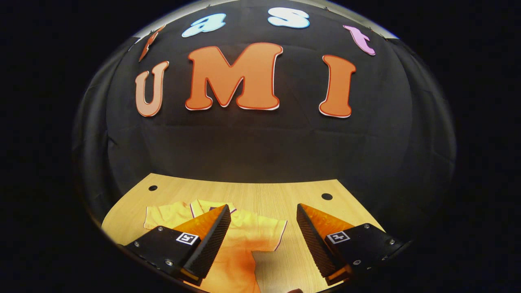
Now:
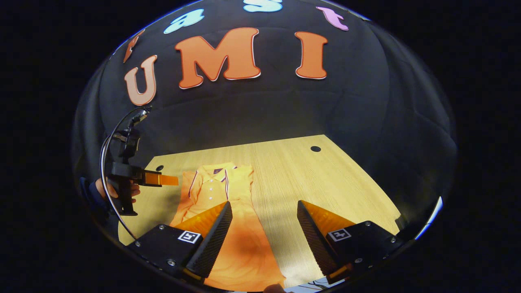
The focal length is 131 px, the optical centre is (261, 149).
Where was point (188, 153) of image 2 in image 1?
[186, 180]
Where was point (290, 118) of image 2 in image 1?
[304, 160]
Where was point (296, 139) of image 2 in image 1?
[307, 183]
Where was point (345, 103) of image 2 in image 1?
[365, 145]
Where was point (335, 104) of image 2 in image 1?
[355, 147]
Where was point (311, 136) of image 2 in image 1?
[323, 181]
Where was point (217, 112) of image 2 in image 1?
[223, 144]
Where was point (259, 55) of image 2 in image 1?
[279, 81]
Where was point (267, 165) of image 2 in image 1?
[270, 213]
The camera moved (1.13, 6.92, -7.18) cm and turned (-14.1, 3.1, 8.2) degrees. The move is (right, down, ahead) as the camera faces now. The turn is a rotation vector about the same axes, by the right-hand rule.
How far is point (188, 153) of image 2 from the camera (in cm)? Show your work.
Match in image 1: (186, 180)
Lens distortion: too large to triangulate
Depth by eye ≈ 68.1 cm
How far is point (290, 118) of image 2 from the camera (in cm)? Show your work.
Match in image 1: (304, 160)
Lens distortion: too large to triangulate
Depth by eye ≈ 63.2 cm
